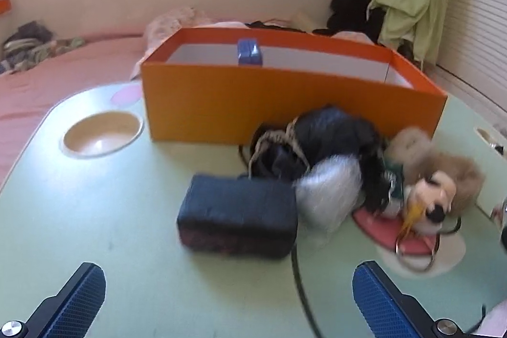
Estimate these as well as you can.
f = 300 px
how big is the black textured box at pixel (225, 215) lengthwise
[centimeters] 5.6 centimeters
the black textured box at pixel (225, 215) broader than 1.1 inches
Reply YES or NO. YES
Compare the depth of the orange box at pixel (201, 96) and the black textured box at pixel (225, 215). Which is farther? the orange box
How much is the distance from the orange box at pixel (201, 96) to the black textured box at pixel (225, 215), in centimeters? 9.9 centimeters
